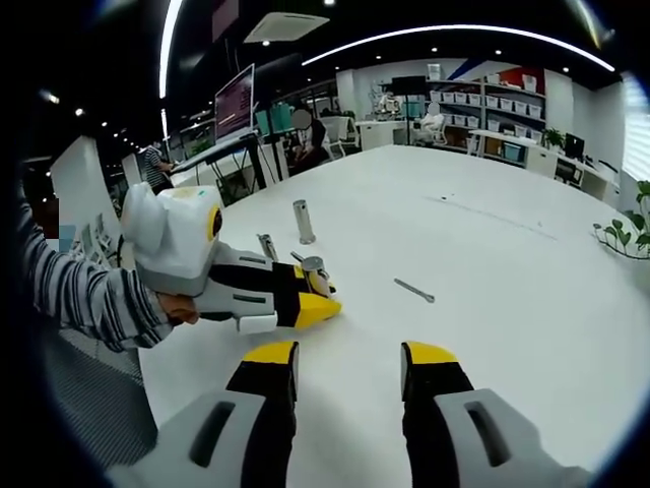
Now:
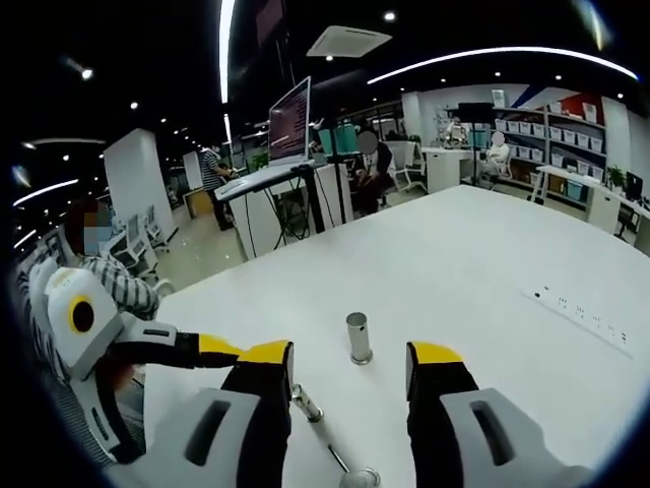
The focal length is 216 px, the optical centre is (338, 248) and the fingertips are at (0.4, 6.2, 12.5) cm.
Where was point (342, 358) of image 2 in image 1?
[293, 242]
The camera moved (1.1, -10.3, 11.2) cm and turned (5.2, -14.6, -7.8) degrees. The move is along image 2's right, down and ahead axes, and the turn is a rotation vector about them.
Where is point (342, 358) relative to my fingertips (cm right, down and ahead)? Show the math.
Match in image 1: (293, 242)
Lens distortion: too large to triangulate
Depth ≈ 22.2 cm
Right of the camera ≈ 0.5 cm
Down from the camera ≈ 12.4 cm
Offset = (right, down, depth) − fingertips = (0.5, 12.4, 22.2) − (0.4, 6.2, 12.5) = (0.1, 6.2, 9.7) cm
Between the fingers? no
